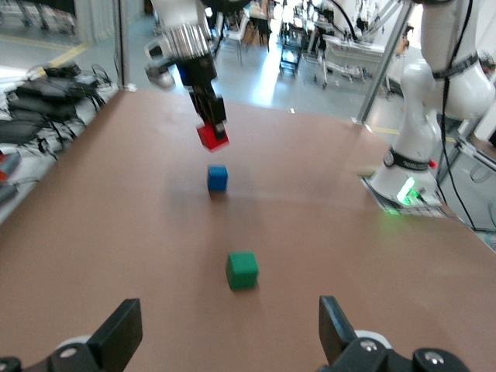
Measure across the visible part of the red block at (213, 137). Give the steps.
Physical size ≈ 5.6 cm
Edges: (207, 123), (218, 147)
Size in the image = √((218 − 207)² + (147 − 123)²) = 26 px
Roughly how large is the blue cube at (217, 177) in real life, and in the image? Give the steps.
Physical size ≈ 7.0 cm
Edges: (217, 165), (217, 191)
Size in the image = 191 − 165 = 26 px
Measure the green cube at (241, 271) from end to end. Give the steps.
Physical size ≈ 6.7 cm
Edges: (240, 252), (243, 287)
Size in the image = √((243 − 240)² + (287 − 252)²) = 35 px
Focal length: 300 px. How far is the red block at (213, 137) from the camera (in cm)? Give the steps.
Distance from the camera = focal length × physical size ÷ size in the image = 300 × 5.6 ÷ 26 = 64.6 cm
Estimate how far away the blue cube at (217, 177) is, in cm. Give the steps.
Distance from the camera = focal length × physical size ÷ size in the image = 300 × 7.0 ÷ 26 = 80.8 cm
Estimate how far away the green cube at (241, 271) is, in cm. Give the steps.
Distance from the camera = focal length × physical size ÷ size in the image = 300 × 6.7 ÷ 35 = 57.4 cm
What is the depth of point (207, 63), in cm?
53.7
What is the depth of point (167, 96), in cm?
138.8
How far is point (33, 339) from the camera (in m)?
0.434
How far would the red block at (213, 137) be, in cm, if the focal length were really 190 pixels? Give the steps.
Distance from the camera = focal length × physical size ÷ size in the image = 190 × 5.6 ÷ 26 = 40.9 cm
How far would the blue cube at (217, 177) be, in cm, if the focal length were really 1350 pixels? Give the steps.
Distance from the camera = focal length × physical size ÷ size in the image = 1350 × 7.0 ÷ 26 = 363.5 cm
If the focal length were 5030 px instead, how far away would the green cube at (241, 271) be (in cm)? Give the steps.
Distance from the camera = focal length × physical size ÷ size in the image = 5030 × 6.7 ÷ 35 = 962.9 cm
